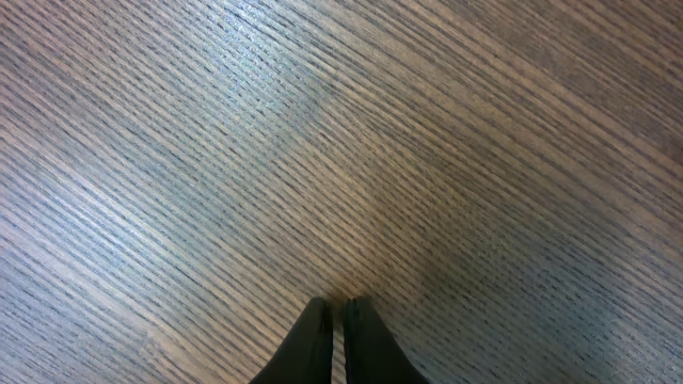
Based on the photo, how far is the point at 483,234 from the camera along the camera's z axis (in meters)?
0.096

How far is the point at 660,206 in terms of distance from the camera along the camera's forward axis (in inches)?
3.62

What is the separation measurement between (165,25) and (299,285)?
8.1 cm

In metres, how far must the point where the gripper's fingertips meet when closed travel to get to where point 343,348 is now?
0.014

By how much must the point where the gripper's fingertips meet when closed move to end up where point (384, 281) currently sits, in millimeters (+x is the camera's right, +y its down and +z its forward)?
(13, -8, 4)

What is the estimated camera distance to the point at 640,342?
0.098 m

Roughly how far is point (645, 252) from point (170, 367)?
14.2cm

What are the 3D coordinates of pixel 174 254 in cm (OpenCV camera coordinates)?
(-5.0, 1.8, 10.2)

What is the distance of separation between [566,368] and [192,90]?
0.436ft

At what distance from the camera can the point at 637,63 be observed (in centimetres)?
8.8

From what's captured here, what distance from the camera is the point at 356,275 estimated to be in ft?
0.326

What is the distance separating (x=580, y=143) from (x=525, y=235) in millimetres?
28

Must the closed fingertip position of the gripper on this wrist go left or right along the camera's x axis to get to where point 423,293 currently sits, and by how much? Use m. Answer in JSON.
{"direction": "right", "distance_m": 0.024}

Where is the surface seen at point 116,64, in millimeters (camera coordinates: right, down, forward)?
(-63, -36, 95)

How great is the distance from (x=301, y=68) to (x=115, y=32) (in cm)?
5.3

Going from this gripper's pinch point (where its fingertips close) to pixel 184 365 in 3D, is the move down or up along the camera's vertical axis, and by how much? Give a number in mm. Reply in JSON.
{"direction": "down", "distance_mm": 20}

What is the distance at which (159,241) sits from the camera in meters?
0.102

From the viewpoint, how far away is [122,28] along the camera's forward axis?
9.4 cm

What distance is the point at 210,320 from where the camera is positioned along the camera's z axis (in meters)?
0.104

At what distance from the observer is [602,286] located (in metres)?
0.096

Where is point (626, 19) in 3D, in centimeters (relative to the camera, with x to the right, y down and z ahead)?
(7.2, -4.4, 8.7)

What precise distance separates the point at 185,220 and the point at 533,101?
101mm
